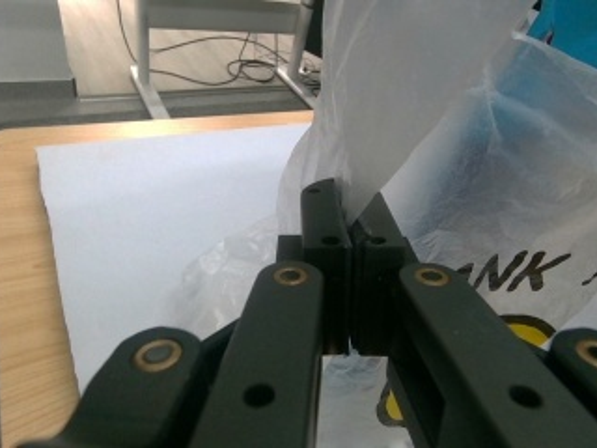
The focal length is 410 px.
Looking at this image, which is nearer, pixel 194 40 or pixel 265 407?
pixel 265 407

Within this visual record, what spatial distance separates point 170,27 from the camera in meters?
1.636

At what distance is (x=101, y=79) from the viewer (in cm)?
172.7

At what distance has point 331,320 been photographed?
8.7 cm

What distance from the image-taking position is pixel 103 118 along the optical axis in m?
1.536

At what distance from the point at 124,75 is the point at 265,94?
643mm

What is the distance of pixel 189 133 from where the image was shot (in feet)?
1.594

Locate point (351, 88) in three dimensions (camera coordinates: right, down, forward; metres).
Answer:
(0.013, -0.034, 0.100)

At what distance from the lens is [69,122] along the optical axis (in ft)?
4.841

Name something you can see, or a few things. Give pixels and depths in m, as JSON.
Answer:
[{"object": "bag", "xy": [491, 168], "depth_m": 0.136}]

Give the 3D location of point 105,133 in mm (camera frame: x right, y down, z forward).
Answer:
(-220, -103, 468)

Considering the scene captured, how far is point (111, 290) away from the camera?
305 millimetres

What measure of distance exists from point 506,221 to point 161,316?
0.243 meters

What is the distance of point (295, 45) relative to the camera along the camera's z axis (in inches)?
79.32

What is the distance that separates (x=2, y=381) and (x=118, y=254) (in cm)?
11.1

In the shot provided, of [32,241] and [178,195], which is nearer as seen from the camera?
[32,241]

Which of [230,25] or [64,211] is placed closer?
[64,211]
